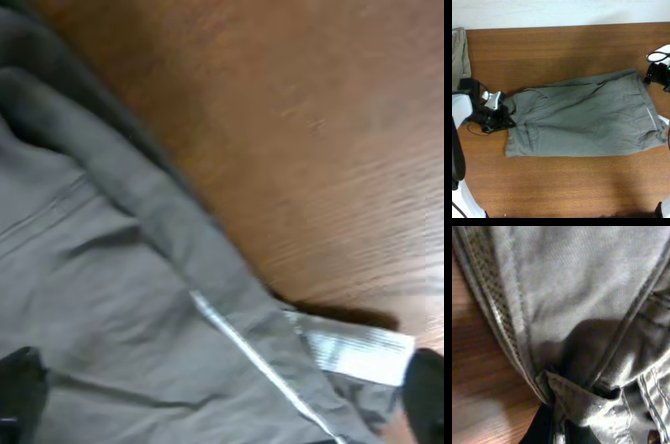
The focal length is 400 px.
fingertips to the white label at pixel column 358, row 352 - 13.0 cm
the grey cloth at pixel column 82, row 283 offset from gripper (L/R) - left 7.3 cm
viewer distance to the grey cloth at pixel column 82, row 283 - 20.3 cm
